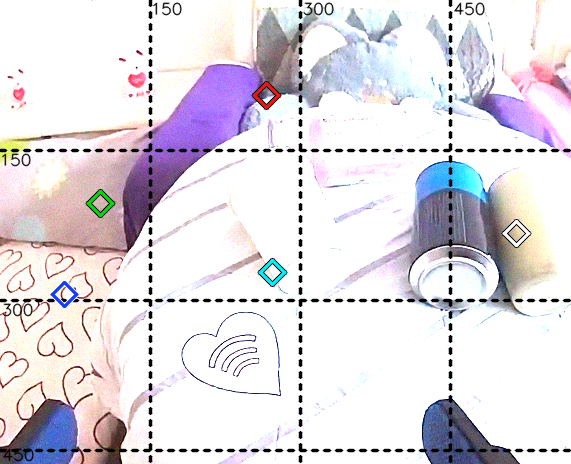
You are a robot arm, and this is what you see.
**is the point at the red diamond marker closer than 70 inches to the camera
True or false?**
True.

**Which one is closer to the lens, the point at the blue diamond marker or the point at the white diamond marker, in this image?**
point at the white diamond marker

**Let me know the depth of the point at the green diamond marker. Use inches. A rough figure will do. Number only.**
37

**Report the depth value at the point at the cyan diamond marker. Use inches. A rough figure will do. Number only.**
11

